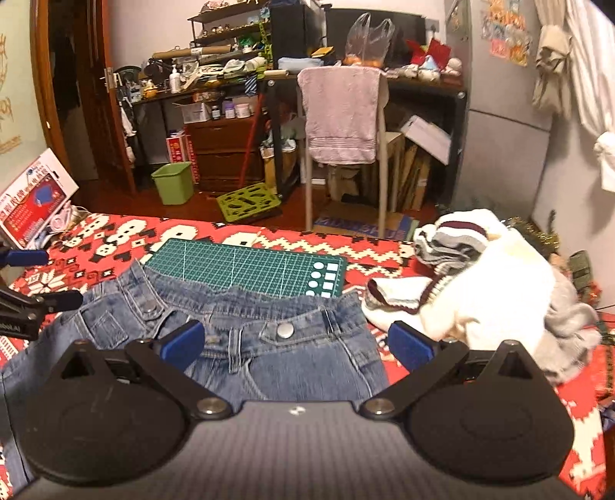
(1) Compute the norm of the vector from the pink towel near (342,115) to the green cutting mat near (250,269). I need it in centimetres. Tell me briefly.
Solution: It comes to 77.1 cm.
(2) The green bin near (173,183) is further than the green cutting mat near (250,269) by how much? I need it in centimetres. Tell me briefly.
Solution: About 125.1 cm further away.
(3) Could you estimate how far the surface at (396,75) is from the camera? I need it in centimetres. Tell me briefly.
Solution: I'd estimate 114.8 cm.
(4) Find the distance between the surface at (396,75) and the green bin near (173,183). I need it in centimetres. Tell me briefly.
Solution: About 142.9 cm.
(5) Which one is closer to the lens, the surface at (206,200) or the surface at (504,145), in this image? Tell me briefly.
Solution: It's the surface at (504,145).
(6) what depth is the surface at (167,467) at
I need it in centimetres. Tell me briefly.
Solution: About 3.5 cm from the camera.
